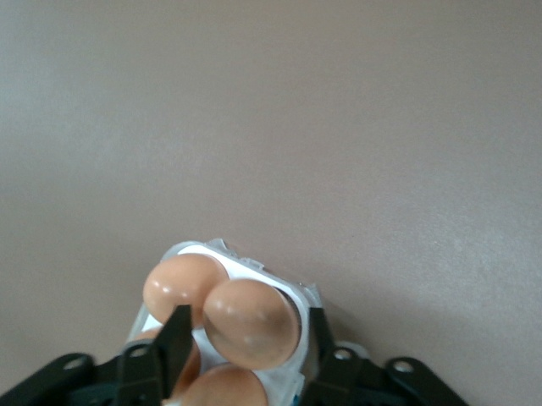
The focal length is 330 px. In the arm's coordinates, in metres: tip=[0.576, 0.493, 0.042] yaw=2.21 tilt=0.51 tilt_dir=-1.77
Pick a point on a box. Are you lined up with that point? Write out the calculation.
Box: pixel (254, 267)
Spot straight below the gripper: (251, 323)
Gap right in the picture ≈ -0.006 m
Gap up in the picture ≈ 0.028 m
Picture right, in the arm's axes = (cos(yaw), sin(yaw)) = (cos(2.21), sin(2.21)) = (-0.597, 0.803)
Picture up, in the arm's axes = (-sin(yaw), cos(yaw)) = (-0.803, -0.597)
Move = gap right * picture right + gap up * picture up = -0.006 * (-0.597, 0.803) + 0.028 * (-0.803, -0.597) = (-0.019, -0.022) m
Target = tip + move = (0.576, 0.493) + (-0.019, -0.022) = (0.557, 0.471) m
Length of the move = sqrt((-0.019)^2 + (-0.022)^2) = 0.029 m
Lined up (within 0.02 m)? 0.029 >= 0.02, so no
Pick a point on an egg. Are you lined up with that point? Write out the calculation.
Egg: pixel (251, 320)
Spot straight below the gripper: (251, 323)
Gap right in the picture ≈ 0.009 m
Gap up in the picture ≈ 0.003 m
Picture right, in the arm's axes = (cos(yaw), sin(yaw)) = (cos(2.21), sin(2.21)) = (-0.597, 0.803)
Picture up, in the arm's axes = (-sin(yaw), cos(yaw)) = (-0.803, -0.597)
Move = gap right * picture right + gap up * picture up = 0.009 * (-0.597, 0.803) + 0.003 * (-0.803, -0.597) = (-0.008, 0.005) m
Target = tip + move = (0.576, 0.493) + (-0.008, 0.005) = (0.568, 0.498) m
Length of the move = sqrt((-0.008)^2 + 0.005^2) = 0.009 m
Lined up (within 0.02 m)? 0.009 < 0.02, so yes
